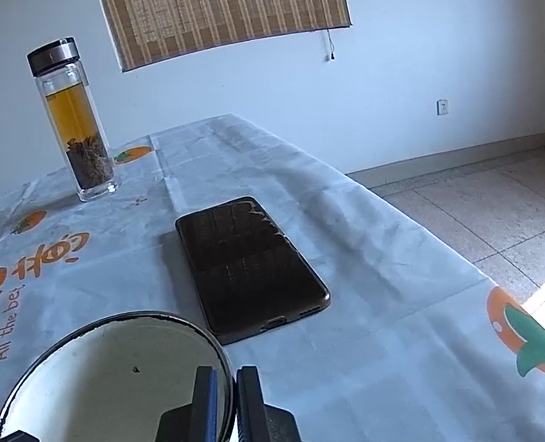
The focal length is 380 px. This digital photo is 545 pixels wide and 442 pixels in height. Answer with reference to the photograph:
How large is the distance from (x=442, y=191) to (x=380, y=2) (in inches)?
44.18

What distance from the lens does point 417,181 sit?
2205mm

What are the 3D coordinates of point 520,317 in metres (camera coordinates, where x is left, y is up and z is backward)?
(-0.147, -0.049, -0.182)

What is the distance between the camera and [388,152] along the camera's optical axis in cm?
217.2

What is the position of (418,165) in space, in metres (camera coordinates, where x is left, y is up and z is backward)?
(-0.920, 0.366, -2.245)

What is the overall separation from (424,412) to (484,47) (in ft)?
8.814

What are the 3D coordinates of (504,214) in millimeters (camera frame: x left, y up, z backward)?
(-1252, 83, -1765)

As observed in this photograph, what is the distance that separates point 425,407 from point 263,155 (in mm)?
371

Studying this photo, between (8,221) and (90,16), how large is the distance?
138.3 cm

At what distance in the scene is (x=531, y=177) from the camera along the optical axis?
83.46 inches

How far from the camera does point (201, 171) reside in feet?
1.517

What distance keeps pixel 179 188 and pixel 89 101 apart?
6.82 inches

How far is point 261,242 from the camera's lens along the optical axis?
280 millimetres

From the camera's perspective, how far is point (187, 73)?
1.683 meters

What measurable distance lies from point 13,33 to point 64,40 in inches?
56.80

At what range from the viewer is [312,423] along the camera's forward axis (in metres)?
0.152

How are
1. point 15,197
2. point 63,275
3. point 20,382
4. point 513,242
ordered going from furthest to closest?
1. point 513,242
2. point 15,197
3. point 63,275
4. point 20,382

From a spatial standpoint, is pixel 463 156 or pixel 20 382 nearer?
pixel 20 382

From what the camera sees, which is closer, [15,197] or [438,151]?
[15,197]

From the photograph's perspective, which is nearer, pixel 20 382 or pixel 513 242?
pixel 20 382

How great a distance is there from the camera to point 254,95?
1.821 metres

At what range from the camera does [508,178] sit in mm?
2124

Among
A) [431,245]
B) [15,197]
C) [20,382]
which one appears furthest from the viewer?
[15,197]
